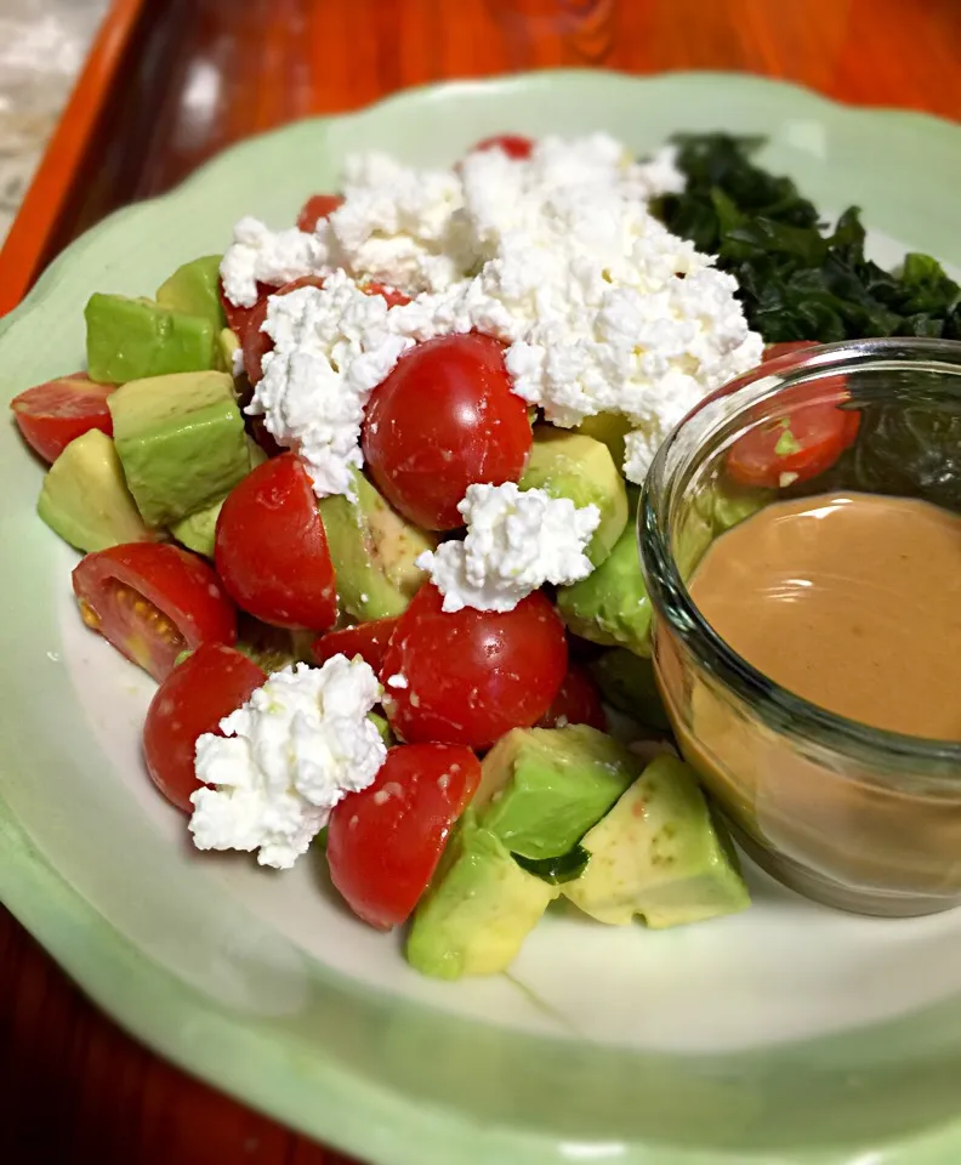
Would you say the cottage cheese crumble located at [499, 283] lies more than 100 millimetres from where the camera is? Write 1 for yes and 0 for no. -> 1
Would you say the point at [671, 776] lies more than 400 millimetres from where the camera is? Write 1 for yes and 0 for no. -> 0
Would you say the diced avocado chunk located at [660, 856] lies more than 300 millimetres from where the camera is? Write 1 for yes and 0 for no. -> 0
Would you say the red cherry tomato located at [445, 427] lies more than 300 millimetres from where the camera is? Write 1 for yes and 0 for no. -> 0
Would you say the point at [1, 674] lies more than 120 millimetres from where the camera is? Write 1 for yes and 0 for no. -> 1
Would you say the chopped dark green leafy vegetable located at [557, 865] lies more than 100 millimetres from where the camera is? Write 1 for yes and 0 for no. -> 1
